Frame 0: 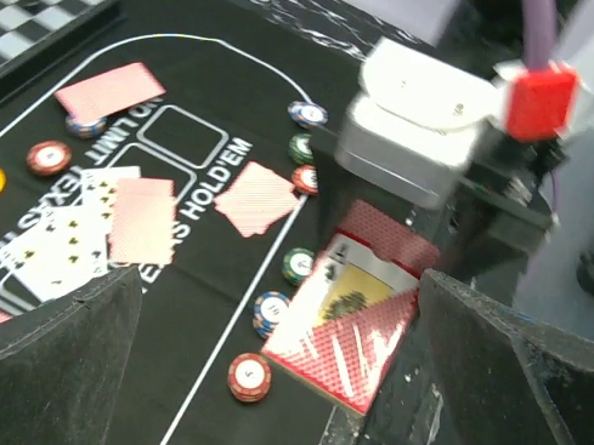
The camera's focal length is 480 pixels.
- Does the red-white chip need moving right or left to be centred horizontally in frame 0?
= right
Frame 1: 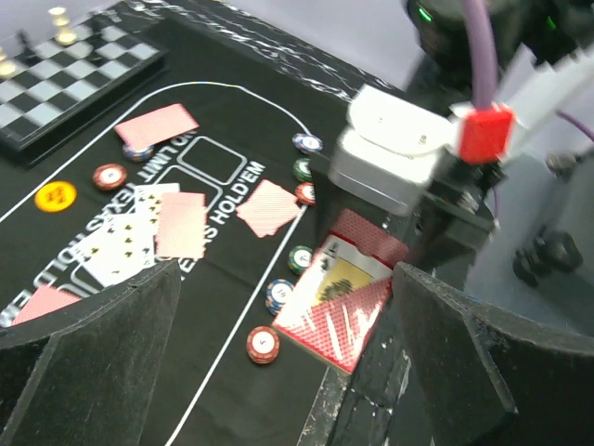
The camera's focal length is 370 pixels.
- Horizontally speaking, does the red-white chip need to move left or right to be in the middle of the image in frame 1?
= right
